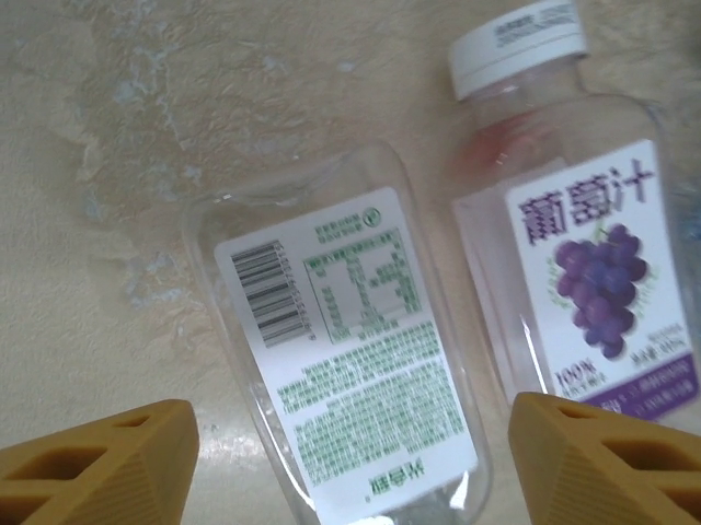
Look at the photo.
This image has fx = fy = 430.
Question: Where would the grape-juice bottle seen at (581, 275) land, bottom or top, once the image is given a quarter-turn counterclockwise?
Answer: top

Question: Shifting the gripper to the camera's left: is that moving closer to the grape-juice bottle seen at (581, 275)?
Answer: no

